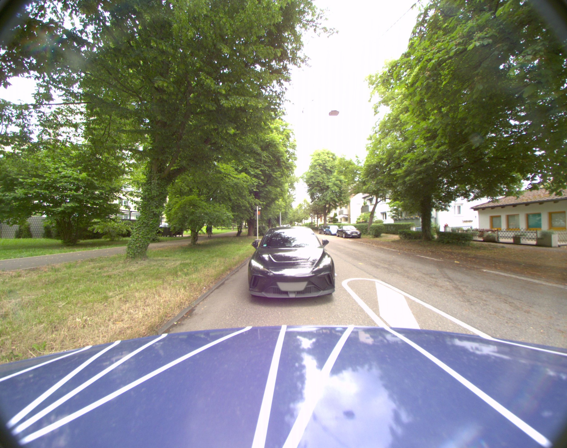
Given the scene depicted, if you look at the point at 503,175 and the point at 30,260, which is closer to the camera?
the point at 30,260

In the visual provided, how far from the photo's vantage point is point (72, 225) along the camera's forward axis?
516 inches

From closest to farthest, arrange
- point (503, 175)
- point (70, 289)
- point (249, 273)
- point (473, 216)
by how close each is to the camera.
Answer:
point (249, 273) < point (70, 289) < point (503, 175) < point (473, 216)

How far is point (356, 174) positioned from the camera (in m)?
14.5

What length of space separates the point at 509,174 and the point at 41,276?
20505 millimetres

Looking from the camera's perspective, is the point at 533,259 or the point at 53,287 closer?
the point at 53,287

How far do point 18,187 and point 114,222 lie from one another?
5.05 meters

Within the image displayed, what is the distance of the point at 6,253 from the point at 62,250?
1.92 metres

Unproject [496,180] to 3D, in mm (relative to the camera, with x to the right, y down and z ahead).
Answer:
(12287, -2628, 11520)

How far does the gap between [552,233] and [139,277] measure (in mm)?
22393

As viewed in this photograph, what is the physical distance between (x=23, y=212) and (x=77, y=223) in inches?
96.6

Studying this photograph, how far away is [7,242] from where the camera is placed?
1440 centimetres

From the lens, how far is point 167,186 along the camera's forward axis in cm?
664

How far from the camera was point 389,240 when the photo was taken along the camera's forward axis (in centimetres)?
1849

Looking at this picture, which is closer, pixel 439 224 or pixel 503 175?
pixel 503 175

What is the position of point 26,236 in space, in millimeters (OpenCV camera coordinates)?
(-21073, 843, 16247)

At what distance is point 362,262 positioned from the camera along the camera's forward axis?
8463 millimetres

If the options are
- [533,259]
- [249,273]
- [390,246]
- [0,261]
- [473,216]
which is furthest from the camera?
[473,216]

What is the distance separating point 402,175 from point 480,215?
12.7 meters

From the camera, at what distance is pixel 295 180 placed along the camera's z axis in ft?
170

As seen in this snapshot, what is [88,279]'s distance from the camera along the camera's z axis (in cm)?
534

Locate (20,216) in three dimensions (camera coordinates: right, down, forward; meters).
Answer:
(-15.00, -0.56, 11.31)

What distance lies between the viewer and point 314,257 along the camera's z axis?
4431 mm
